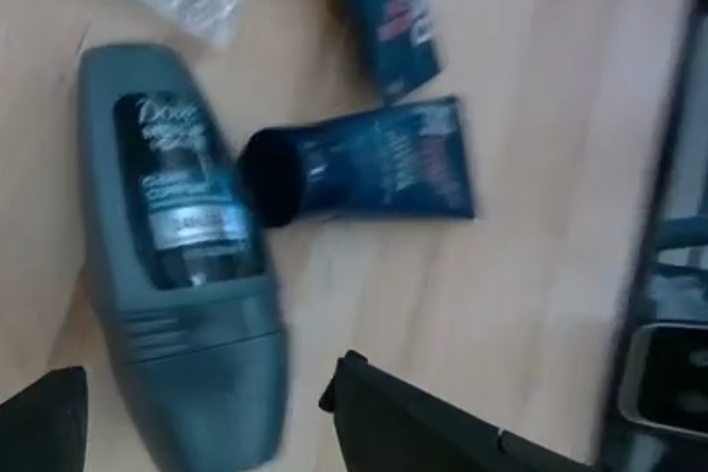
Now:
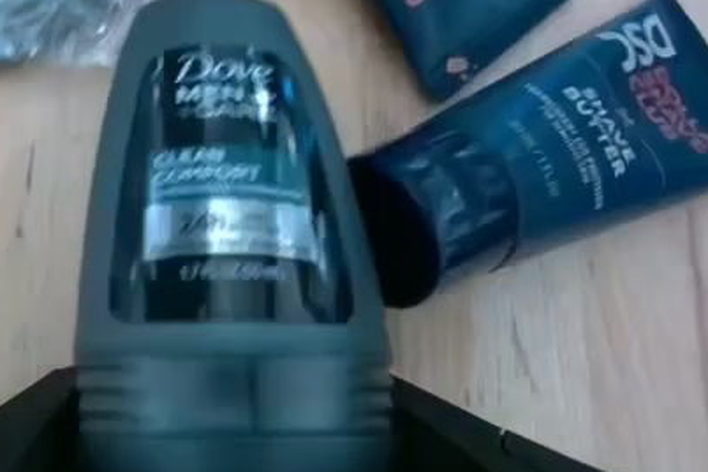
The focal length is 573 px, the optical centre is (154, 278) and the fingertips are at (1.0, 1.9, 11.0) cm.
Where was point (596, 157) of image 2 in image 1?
[391, 176]
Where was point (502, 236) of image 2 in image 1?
[335, 204]
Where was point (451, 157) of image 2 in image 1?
[327, 148]
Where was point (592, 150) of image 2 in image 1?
[391, 171]
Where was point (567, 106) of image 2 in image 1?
[388, 142]
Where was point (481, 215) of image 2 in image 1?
[328, 188]
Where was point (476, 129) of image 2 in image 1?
[343, 137]
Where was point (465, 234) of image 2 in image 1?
[317, 195]
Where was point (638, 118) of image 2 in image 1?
[420, 163]
